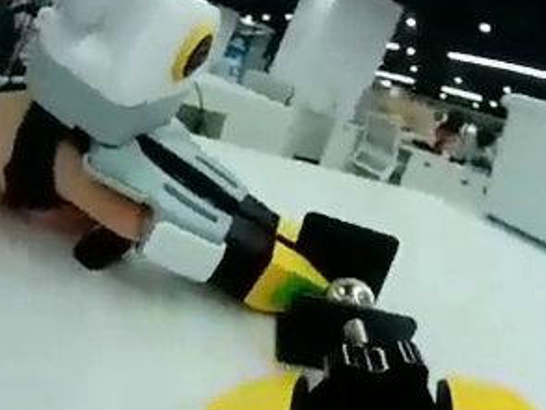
Compared to the knob @ (368, 403), how much farther from the lens is point (110, 159)? Answer: 0.050 meters
Compute the depth of point (340, 306) in camera coordinates. Answer: 0.148 meters
Work out how far point (455, 28) is from the camera's viewpoint. Answer: 4.422 meters
What's the camera's distance to point (122, 218)? Answer: 0.152 meters
